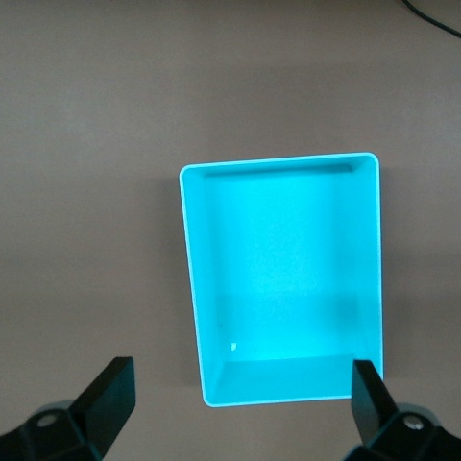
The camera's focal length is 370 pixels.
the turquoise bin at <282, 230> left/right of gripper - Right.
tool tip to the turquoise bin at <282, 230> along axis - 398 millimetres.
